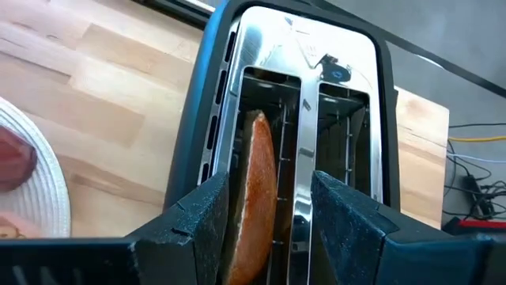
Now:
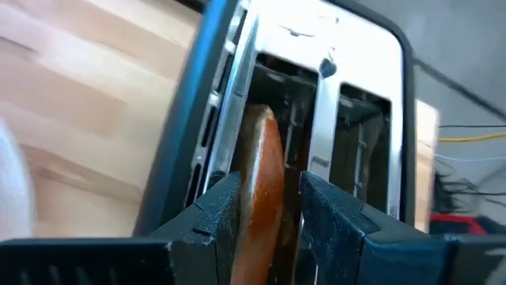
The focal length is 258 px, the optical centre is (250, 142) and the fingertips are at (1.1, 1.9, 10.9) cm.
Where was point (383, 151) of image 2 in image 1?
[366, 140]
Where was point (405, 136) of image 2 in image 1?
[385, 124]
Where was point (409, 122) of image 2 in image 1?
[387, 111]
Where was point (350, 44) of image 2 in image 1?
[329, 49]
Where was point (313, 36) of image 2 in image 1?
[294, 47]
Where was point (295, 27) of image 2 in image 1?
[278, 41]
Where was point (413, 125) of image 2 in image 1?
[390, 113]
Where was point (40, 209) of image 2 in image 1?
[77, 210]
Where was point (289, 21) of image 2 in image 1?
[273, 37]
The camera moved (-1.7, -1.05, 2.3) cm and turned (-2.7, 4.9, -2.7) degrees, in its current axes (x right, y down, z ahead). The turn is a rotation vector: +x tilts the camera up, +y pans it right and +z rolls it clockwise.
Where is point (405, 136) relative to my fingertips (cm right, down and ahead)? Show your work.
In image 1: (385, 124)
Lens distortion: small
Corrected for the turn = (385, 124) rotated by (2.7, -4.9, 2.7) degrees = (359, 118)
Parallax in x = 359 - 405 = -46 px
Pixels from centre = 359 - 250 = 109 px
Depth = (focal length × move right - pixels from centre × move ahead) / parallax = (258 × (-1.7) - 109 × 2.3) / (-46) = (-438.6 - 250.7) / (-46) = -689.3 / (-46) = 15.0 cm
Right of the camera = (x - centre x) × depth / focal length = (405 - 250) × 15.0 / 258 = 9.0 cm
Down from the camera = (y - centre y) × depth / focal length = (136 - 142) × 15.0 / 258 = -0.3 cm
Offset = (right, down, depth) - fingertips = (9.0, -0.3, 15.0) - (1.1, 1.9, 10.9) = (7.9, -2.2, 4.1) cm
Would closing now pinch that exact spot? no
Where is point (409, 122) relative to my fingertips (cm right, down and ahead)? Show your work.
In image 1: (387, 111)
Lens distortion: small
Corrected for the turn = (387, 111) rotated by (2.7, -4.9, 2.7) degrees = (362, 106)
Parallax in x = 362 - 409 = -47 px
Pixels from centre = 362 - 250 = 112 px
Depth = (focal length × move right - pixels from centre × move ahead) / parallax = (258 × (-1.7) - 112 × 2.3) / (-47) = (-438.6 - 257.6) / (-47) = -696.2 / (-47) = 14.8 cm
Right of the camera = (x - centre x) × depth / focal length = (409 - 250) × 14.8 / 258 = 9.1 cm
Down from the camera = (y - centre y) × depth / focal length = (122 - 142) × 14.8 / 258 = -1.1 cm
Offset = (right, down, depth) - fingertips = (9.1, -1.1, 14.8) - (1.1, 1.9, 10.9) = (8.0, -3.0, 3.9) cm
Would closing now pinch that exact spot? no
